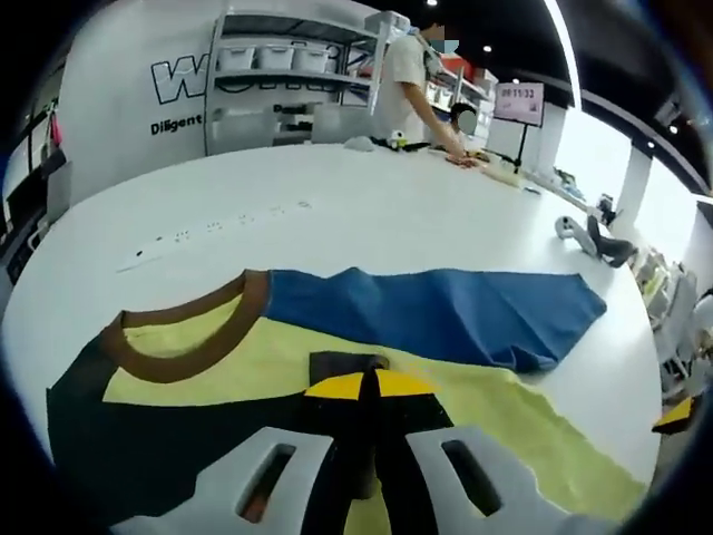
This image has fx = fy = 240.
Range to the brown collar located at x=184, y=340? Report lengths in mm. 116 mm
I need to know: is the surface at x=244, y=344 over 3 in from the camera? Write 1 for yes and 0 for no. 1
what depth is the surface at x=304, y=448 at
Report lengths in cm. 4.7 cm
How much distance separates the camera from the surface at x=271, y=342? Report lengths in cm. 13.0 cm
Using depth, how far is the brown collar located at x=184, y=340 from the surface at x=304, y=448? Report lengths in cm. 12.2 cm
